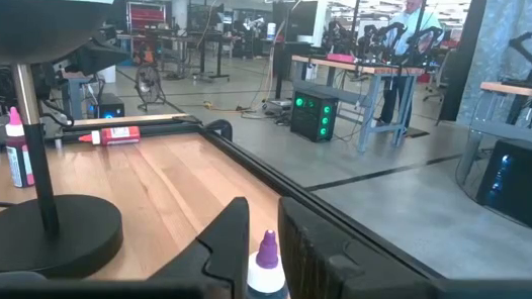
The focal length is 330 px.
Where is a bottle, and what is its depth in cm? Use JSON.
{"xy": [16, 141], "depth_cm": 47.1}
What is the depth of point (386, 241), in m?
0.412
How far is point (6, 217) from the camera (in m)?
0.371
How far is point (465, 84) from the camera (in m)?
3.971
